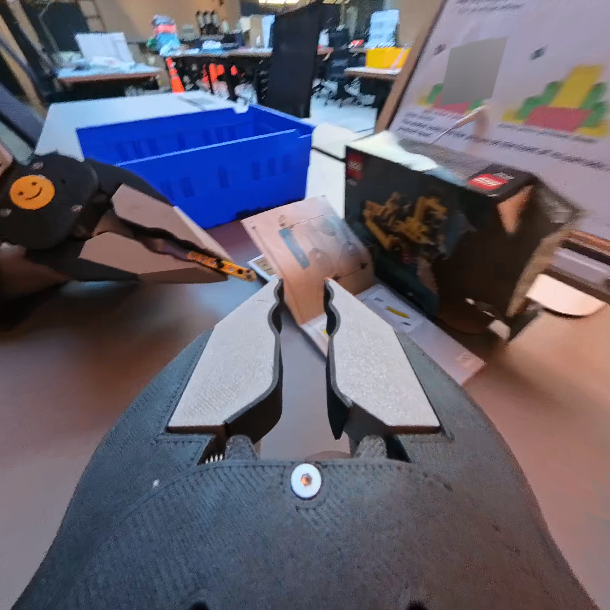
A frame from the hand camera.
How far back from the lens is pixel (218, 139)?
about 47.1 cm
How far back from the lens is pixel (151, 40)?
about 479.9 cm
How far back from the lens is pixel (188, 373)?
about 7.7 cm
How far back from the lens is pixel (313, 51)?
about 109.0 cm
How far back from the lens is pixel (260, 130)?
about 46.9 cm
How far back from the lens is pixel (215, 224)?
about 36.6 cm
